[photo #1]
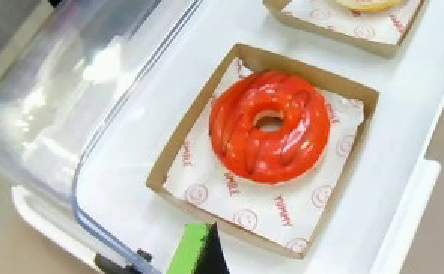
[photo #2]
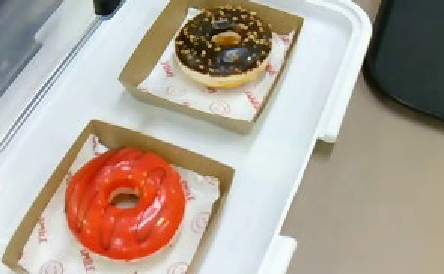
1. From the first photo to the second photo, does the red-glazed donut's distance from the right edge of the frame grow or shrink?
Grow
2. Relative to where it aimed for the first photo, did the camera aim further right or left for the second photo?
Right
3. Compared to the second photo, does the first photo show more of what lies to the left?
Yes
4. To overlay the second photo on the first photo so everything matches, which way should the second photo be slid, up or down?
Up
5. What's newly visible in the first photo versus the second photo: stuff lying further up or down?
Down
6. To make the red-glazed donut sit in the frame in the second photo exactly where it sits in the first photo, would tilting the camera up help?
No
